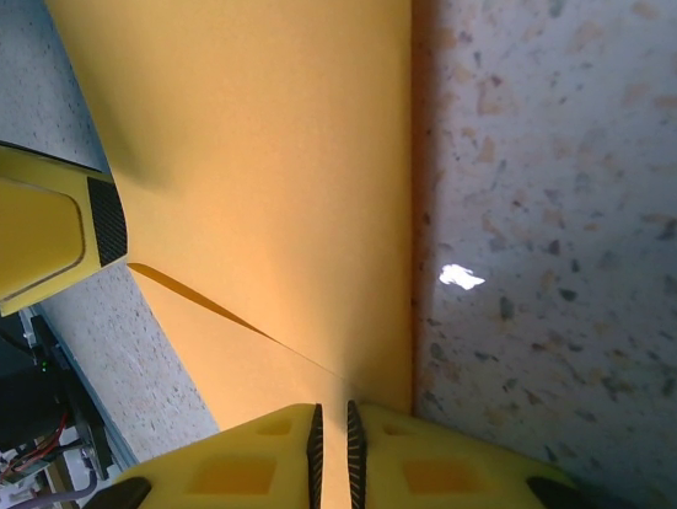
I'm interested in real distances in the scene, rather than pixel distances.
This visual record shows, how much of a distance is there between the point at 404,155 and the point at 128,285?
0.563 ft

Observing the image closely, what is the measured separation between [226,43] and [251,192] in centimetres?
2.7

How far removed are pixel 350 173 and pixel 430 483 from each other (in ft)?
0.156

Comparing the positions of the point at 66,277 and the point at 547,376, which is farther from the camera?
the point at 66,277

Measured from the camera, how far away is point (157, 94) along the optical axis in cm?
10.6

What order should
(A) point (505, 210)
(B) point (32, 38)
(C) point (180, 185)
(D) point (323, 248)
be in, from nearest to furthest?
(A) point (505, 210) → (D) point (323, 248) → (C) point (180, 185) → (B) point (32, 38)

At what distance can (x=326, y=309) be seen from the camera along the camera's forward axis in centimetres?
8.9

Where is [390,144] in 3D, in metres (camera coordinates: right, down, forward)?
(0.007, -0.015, 0.066)

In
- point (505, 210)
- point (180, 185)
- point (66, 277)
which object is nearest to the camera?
point (505, 210)

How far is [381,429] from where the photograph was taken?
77 mm

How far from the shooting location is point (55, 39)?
0.614 feet

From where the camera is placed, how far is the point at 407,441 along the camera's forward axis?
0.073m

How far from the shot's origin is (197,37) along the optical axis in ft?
0.290

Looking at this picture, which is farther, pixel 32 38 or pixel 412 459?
pixel 32 38

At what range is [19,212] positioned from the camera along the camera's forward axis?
0.098 metres

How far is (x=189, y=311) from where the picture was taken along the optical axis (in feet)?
0.477

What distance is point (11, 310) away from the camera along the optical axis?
0.155 meters

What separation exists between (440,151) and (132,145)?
0.091m

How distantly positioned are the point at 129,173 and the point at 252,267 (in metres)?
0.055

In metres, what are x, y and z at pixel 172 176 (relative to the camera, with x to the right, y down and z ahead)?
(-0.040, -0.019, 0.115)

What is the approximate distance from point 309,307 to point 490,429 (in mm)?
39

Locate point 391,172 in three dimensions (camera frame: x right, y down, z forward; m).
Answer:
(0.007, -0.012, 0.068)

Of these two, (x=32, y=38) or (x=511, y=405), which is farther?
(x=32, y=38)
